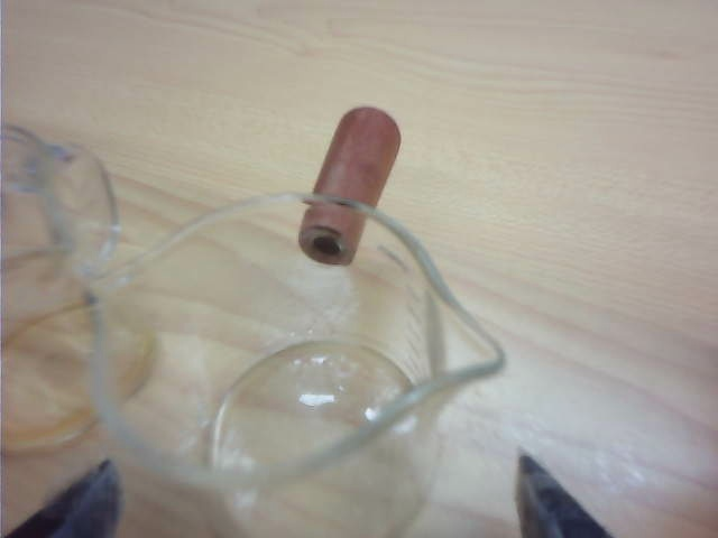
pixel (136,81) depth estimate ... 0.256 m.
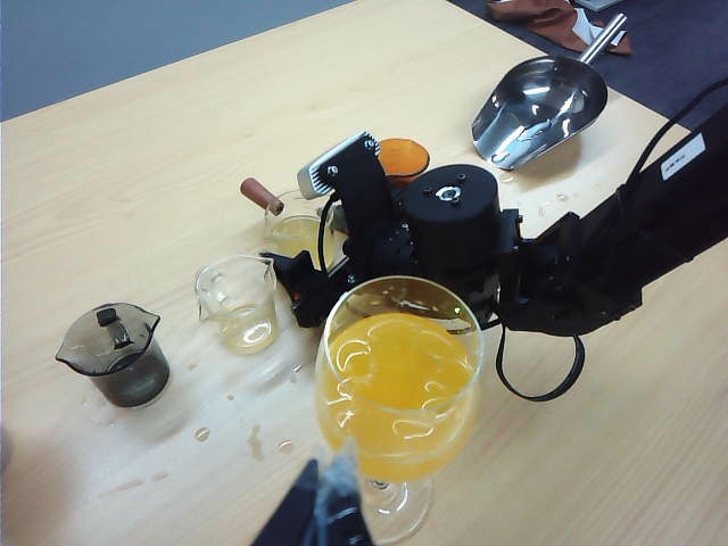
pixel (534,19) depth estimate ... 2.518 m.
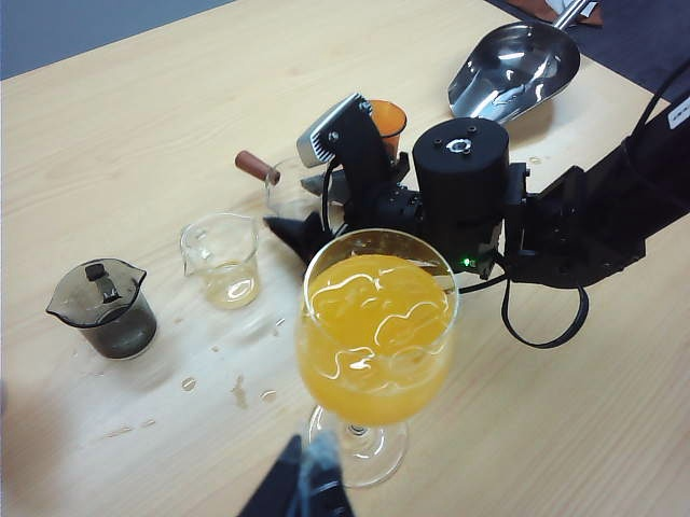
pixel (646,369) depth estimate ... 0.405 m.
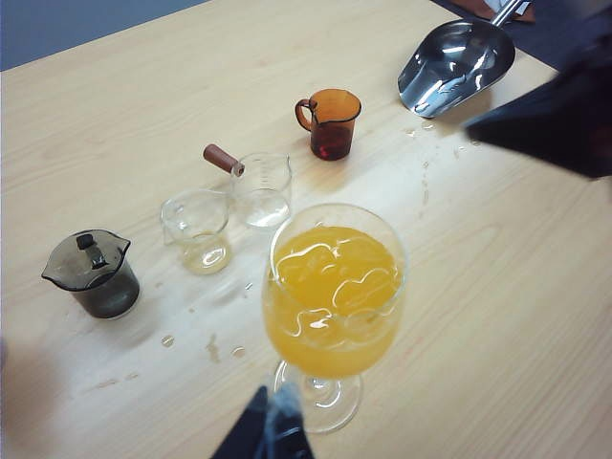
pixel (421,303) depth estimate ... 0.413 m.
